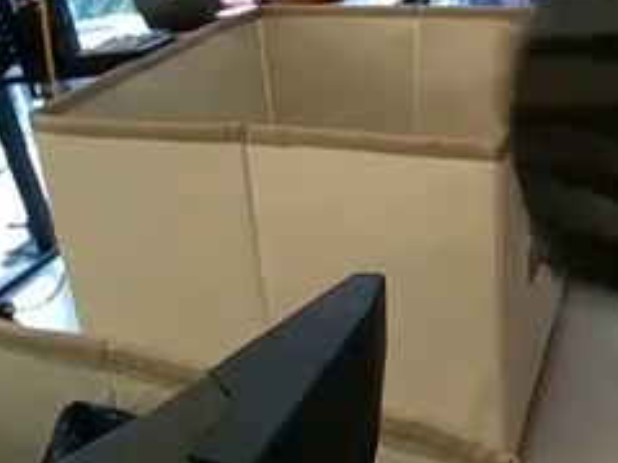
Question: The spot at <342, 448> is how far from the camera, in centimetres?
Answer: 8.4 centimetres.

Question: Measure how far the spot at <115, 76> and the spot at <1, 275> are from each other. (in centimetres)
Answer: 271.3 centimetres.

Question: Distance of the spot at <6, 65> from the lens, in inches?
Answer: 97.5 inches.

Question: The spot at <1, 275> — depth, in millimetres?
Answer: 3124 millimetres.

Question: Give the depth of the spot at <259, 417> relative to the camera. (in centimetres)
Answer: 7.0 centimetres.

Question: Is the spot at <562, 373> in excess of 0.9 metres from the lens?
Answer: No.

